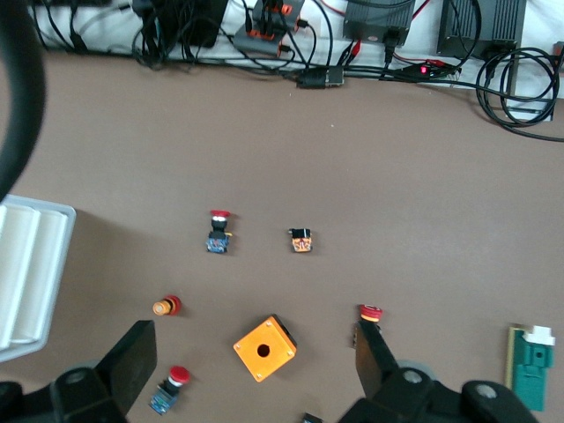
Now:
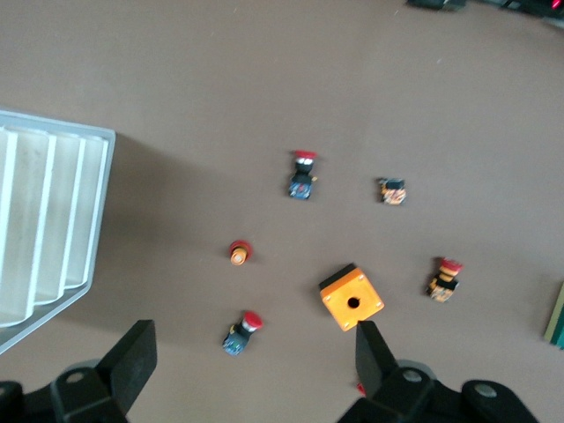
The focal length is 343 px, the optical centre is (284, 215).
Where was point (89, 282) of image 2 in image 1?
[43, 339]
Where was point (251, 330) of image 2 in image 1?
[177, 386]
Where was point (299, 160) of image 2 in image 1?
[213, 218]
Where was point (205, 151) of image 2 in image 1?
[142, 218]
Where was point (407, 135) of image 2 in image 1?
[312, 189]
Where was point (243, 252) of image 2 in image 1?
[168, 304]
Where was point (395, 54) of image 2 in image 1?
[293, 124]
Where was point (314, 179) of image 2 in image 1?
[228, 234]
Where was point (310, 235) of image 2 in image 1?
[232, 288]
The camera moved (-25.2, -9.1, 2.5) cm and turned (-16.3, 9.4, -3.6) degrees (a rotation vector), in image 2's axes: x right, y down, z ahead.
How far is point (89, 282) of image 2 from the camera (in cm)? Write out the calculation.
Match in image 1: (43, 339)
Lens distortion: small
Corrected for the turn = (43, 339) rotated by (16.3, -9.4, 3.6) degrees = (-40, 228)
Disparity in x = -40 − 89 = -129 px
Pixels from centre = -40 − 284 = -324 px
Depth = (focal length × move right − pixels from centre × move ahead) ÷ disparity = (343 × (-25.2) − (-324) × 2.5) ÷ (-129) = (-8643.6 − (-810)) ÷ (-129) = -7833.6 ÷ (-129) = 60.7 cm
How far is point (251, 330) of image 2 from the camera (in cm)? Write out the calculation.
Match in image 1: (177, 386)
Lens distortion: small
Corrected for the turn = (177, 386) rotated by (16.3, -9.4, 3.6) degrees = (117, 275)
Disparity in x = 117 − 251 = -134 px
Pixels from centre = 117 − 284 = -167 px
Depth = (focal length × move right − pixels from centre × move ahead) ÷ disparity = (343 × (-25.2) − (-167) × 2.5) ÷ (-134) = (-8643.6 − (-417.5)) ÷ (-134) = -8226.1 ÷ (-134) = 61.4 cm
